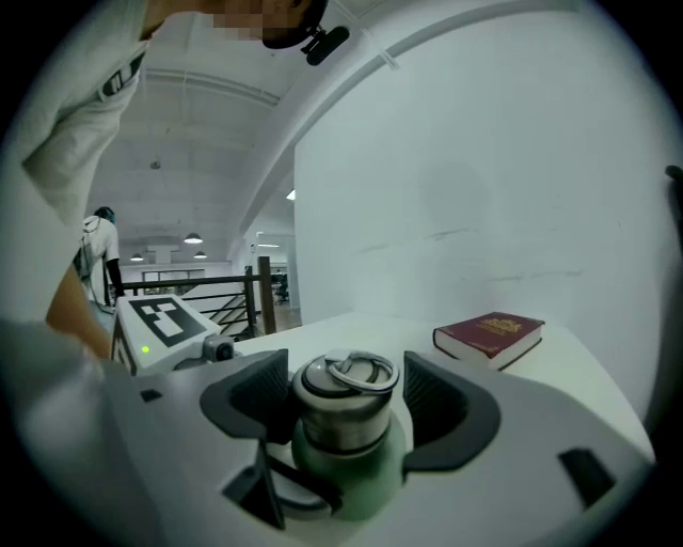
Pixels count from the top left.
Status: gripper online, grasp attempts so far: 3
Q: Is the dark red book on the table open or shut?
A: The dark red book is shut.
Q: how far is the point at (199, 260) from the point at (490, 328) in real life
I need it in mm. Answer in JSON.
A: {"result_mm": 5752}
Q: How far off is the point at (433, 331) from the steel lid at (344, 383)? I need it in mm. Answer in JSON.
A: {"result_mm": 334}
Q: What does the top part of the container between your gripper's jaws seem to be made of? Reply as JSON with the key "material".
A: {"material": "metal"}
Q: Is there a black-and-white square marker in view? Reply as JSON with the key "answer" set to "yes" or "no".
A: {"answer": "yes"}
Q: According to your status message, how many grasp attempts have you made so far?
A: 3 grasp attempts
Q: If you measured from the camera, would the point at (433, 331) or the steel lid at (344, 383) be closer? Answer in JSON.
A: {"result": "steel lid at (344, 383)"}
